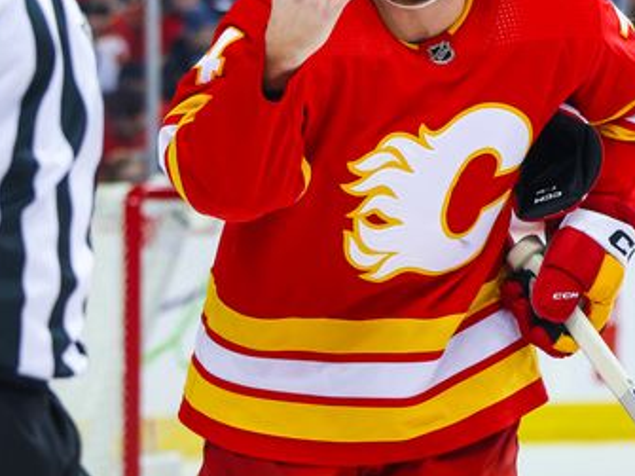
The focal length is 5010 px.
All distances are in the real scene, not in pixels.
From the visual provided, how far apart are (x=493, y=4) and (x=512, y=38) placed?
0.06 meters

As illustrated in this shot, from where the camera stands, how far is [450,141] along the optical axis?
227 inches

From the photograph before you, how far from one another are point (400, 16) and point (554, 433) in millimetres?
11023

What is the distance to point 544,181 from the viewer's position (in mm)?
6006

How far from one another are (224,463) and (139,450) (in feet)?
16.9

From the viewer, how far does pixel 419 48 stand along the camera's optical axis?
5.77 m

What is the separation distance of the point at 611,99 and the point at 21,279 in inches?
92.5

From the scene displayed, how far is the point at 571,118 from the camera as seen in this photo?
598cm

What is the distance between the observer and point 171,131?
17.9ft

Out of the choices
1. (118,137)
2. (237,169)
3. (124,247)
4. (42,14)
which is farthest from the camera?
(118,137)

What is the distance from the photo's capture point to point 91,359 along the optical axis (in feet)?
36.3

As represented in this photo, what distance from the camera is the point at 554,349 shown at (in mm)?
6028

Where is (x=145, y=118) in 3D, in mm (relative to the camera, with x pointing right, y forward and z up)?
(-521, 15129, 361)

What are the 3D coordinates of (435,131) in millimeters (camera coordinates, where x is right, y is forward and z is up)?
(135, 5750, 122)

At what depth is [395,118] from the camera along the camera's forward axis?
18.8 feet

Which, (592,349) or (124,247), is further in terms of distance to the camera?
(124,247)

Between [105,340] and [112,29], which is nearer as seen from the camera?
[105,340]

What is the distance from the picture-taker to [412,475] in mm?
5789

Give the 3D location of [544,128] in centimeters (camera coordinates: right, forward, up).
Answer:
(27, 602, 13)

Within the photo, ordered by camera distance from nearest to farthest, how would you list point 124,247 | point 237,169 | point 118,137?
point 237,169 → point 124,247 → point 118,137

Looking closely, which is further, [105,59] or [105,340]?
[105,59]

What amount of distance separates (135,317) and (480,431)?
206 inches

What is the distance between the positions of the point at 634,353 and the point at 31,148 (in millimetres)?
13098
